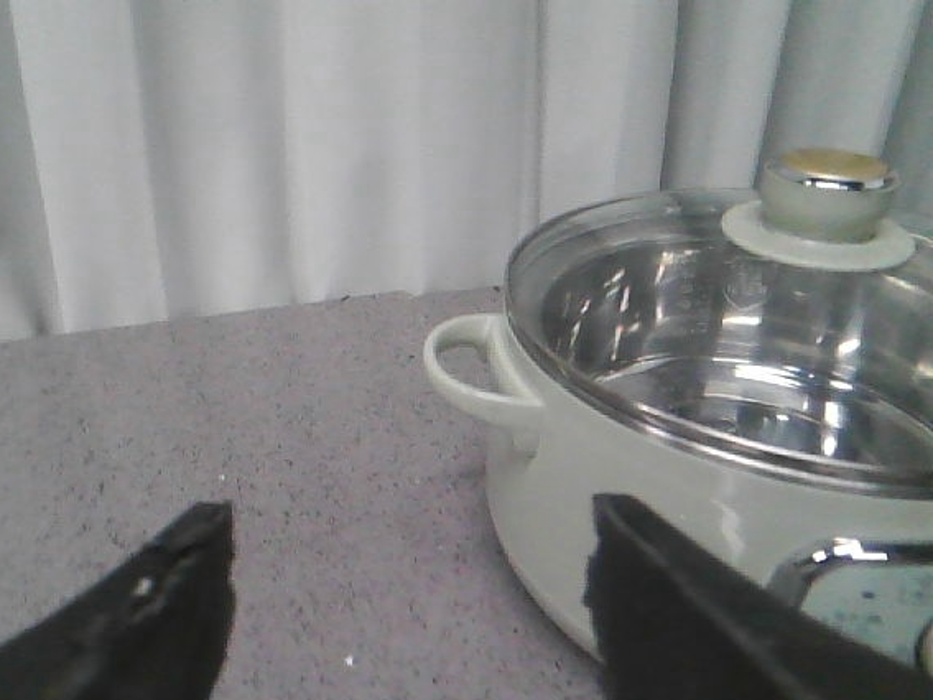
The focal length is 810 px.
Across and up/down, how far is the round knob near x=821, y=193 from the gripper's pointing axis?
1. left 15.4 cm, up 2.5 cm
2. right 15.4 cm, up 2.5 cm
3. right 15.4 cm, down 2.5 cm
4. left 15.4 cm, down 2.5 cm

2

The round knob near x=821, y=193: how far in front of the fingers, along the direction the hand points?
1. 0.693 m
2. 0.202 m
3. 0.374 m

2

